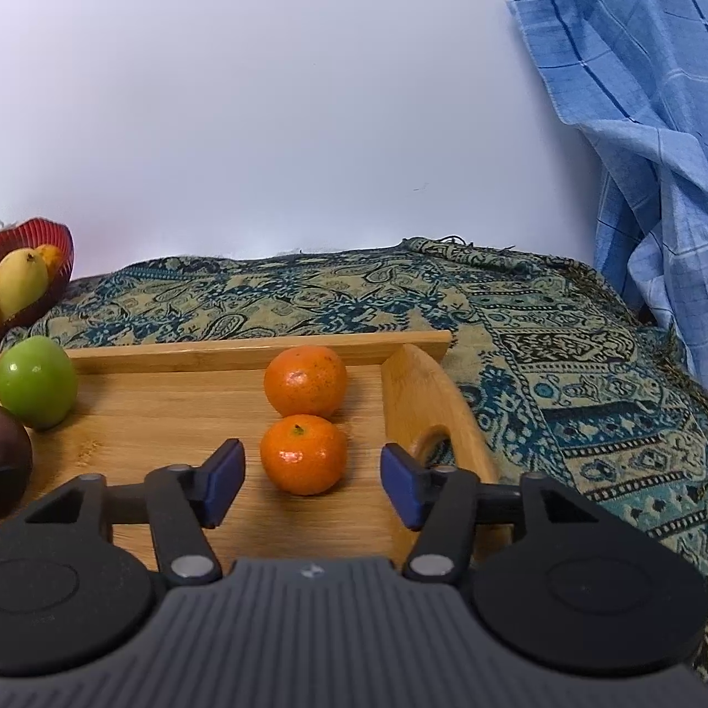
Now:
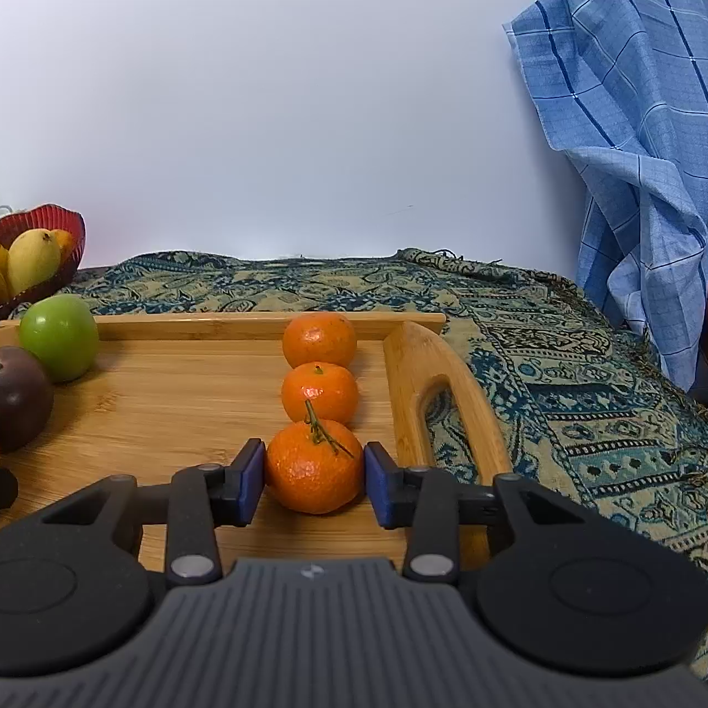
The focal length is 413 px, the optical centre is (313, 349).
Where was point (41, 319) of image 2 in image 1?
[13, 367]
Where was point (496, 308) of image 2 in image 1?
[509, 308]
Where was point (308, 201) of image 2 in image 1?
[305, 191]
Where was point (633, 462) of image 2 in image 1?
[657, 504]
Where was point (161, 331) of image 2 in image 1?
[142, 364]
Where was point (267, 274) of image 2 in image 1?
[262, 279]
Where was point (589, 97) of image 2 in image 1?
[599, 64]
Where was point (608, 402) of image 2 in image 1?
[633, 425]
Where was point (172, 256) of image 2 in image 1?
[163, 263]
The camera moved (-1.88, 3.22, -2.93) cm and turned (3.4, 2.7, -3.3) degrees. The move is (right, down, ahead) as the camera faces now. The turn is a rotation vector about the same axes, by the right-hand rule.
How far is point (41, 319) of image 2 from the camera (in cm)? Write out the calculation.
Same point in image 1: (13, 367)
Lens distortion: too large to triangulate
Estimated depth ≈ 22.4 cm
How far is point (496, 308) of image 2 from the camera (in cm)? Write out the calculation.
Same point in image 1: (509, 308)
Lens distortion: too large to triangulate
Estimated depth ≈ 36.8 cm
